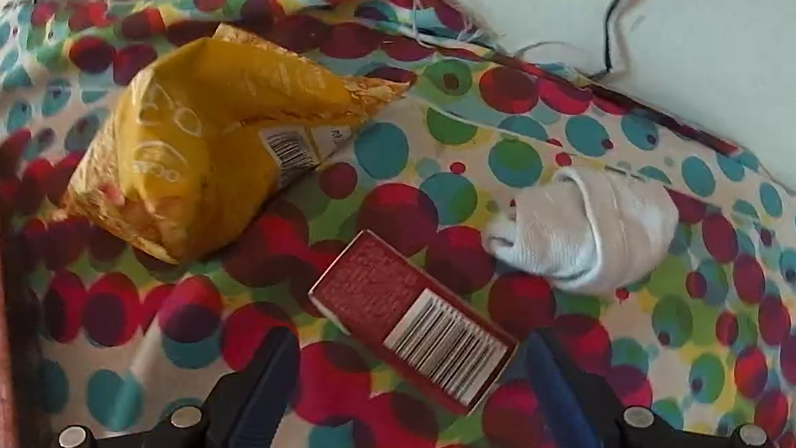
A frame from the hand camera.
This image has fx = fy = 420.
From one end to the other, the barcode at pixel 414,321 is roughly 0.032 meters.
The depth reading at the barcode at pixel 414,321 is 0.123 meters.
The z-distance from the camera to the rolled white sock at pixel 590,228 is 0.133 meters.
